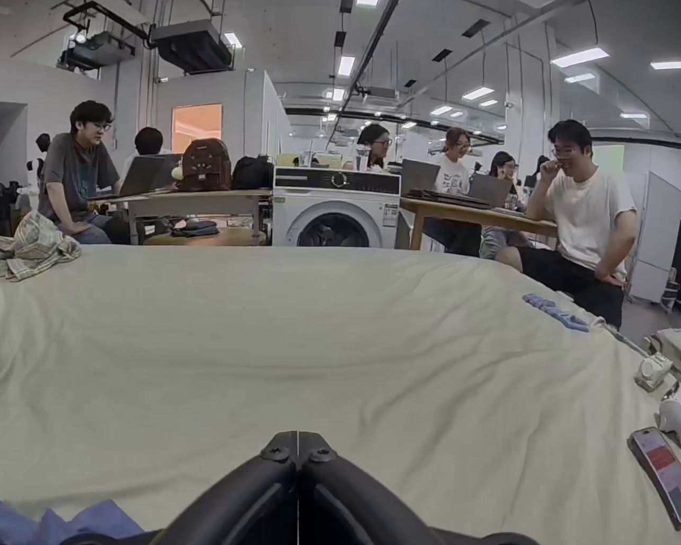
depth from camera for pixel (451, 406)
Tell me briefly.
From the lens, pixel (451, 406) is about 0.30 metres away.
From pixel (416, 197), how far is pixel (451, 406)? Tell me briefly.
The distance from pixel (416, 197) to pixel (451, 406) is 1.23 metres.
From pixel (529, 389), how far is pixel (440, 259)? Tell me briefly.
Pixel (529, 389) and pixel (440, 259) sit about 0.65 metres from each other.
What distance is there between pixel (481, 190) and pixel (539, 273)? Answer in a sentence.
The real-world distance between pixel (481, 190) and pixel (539, 273) is approximately 0.63 metres.
From where this photo was taken, how far away is pixel (440, 259)? Answer in a sentence.
In this image, the depth of pixel (440, 259) is roughly 0.96 metres.
Could you check which is nearer to the camera, pixel (416, 197) or pixel (381, 63)? Answer in a sentence.
When pixel (416, 197) and pixel (381, 63) are compared by distance to the camera, the closer is pixel (416, 197).
I need to know which is nearer the camera, pixel (481, 190) or pixel (529, 389). Answer in a sentence.
For pixel (481, 190) versus pixel (529, 389), closer to the camera is pixel (529, 389).
Estimate the camera's range to pixel (539, 273). Answer in a sentence.
Relative to the camera, pixel (539, 273) sits at a depth of 1.34 metres.
